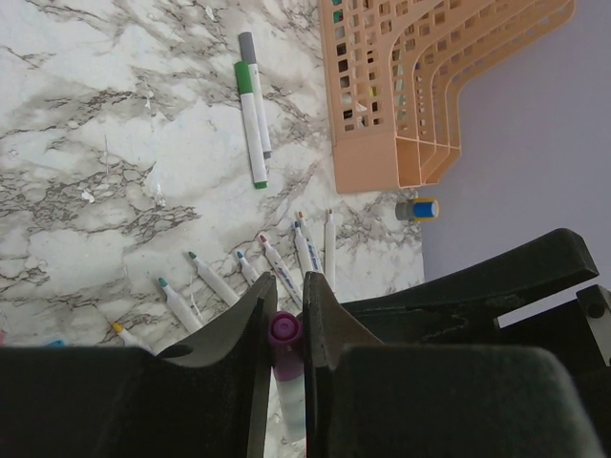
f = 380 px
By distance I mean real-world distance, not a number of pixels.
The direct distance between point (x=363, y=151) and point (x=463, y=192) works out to 0.36 m.
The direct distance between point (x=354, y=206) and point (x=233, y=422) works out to 0.49 m.
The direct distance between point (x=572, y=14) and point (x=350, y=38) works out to 0.39 m.
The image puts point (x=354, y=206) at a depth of 0.55 m.
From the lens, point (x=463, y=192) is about 0.74 m away.
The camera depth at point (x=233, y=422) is 0.06 m.
